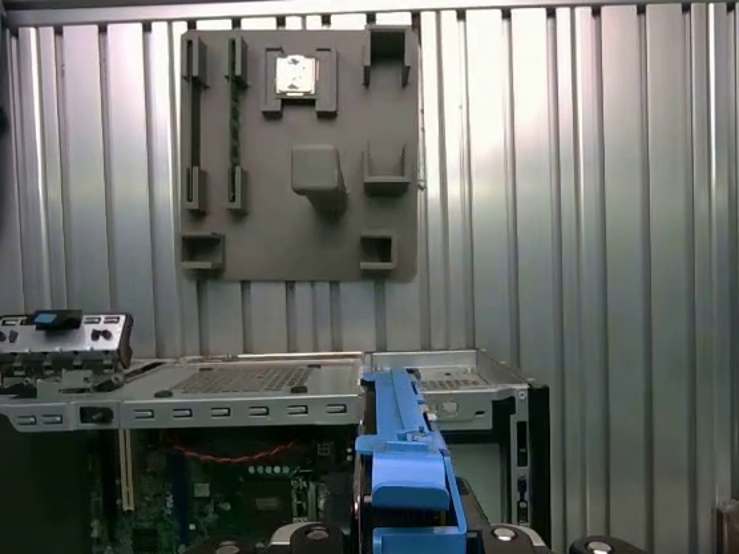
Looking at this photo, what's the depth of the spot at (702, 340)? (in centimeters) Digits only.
46.8
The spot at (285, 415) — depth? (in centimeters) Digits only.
29.5
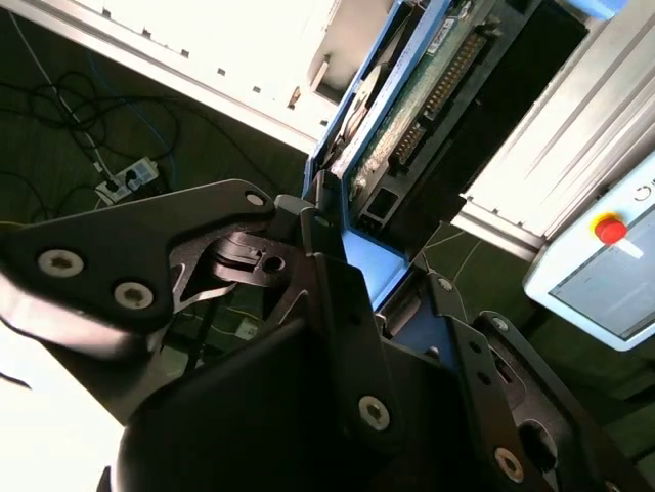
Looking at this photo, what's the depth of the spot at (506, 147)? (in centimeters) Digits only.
45.9
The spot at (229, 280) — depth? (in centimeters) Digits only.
10.8
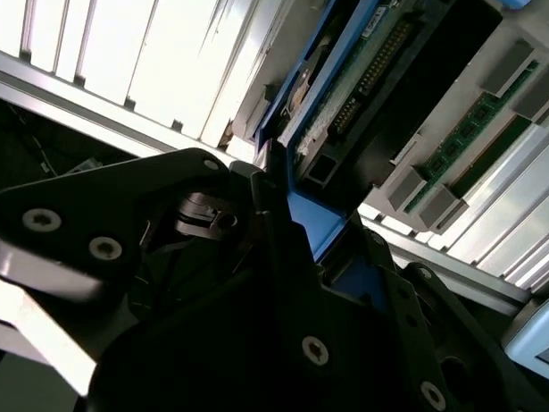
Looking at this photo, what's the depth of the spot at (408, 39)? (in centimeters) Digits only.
10.4
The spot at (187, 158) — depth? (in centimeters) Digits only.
10.6
